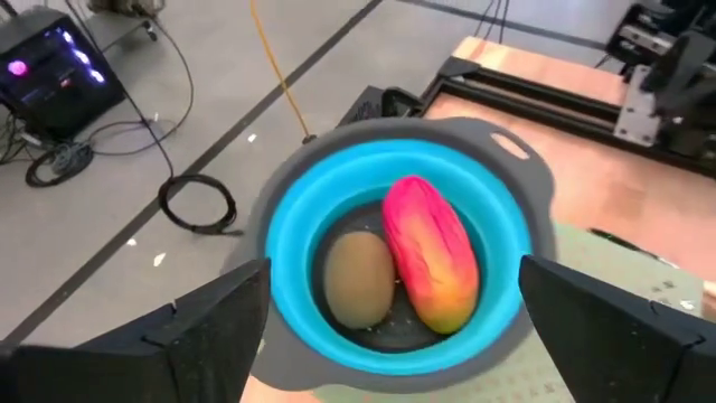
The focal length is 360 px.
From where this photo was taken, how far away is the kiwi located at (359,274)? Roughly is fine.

Approximately 25cm

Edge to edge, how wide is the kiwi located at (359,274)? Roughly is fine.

Approximately 5cm

